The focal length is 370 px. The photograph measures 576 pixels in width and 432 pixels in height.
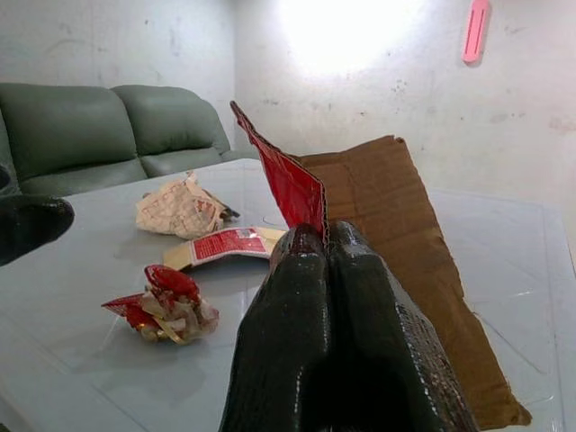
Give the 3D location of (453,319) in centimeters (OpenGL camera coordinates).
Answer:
(5.3, -3.4, -11.6)

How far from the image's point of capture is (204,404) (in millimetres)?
232

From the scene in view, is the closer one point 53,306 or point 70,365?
point 70,365

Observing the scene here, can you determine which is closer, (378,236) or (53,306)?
(378,236)

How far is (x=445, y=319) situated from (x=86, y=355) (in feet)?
0.857

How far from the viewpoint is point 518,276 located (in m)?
0.417

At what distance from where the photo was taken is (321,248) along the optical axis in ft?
0.278

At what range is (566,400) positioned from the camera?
247 mm

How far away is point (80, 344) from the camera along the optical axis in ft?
0.926

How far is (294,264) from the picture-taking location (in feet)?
0.235

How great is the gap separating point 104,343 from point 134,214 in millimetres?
320

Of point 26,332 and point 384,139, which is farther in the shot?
point 26,332

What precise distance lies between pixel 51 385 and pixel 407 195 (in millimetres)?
259

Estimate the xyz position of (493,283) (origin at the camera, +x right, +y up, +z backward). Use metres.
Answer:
(0.230, -0.079, -0.401)

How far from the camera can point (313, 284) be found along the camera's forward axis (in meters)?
0.066

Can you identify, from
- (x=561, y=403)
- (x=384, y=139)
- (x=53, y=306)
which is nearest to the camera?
(x=384, y=139)

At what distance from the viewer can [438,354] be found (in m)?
0.063

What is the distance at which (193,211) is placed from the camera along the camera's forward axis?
46.8 cm

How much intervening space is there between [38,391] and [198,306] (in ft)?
0.368

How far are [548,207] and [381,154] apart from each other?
705 millimetres

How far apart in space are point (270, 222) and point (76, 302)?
282 mm

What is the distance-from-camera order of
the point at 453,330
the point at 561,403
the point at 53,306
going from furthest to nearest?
the point at 53,306 → the point at 561,403 → the point at 453,330

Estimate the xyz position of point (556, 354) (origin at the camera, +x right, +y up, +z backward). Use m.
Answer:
(0.217, -0.114, -0.291)
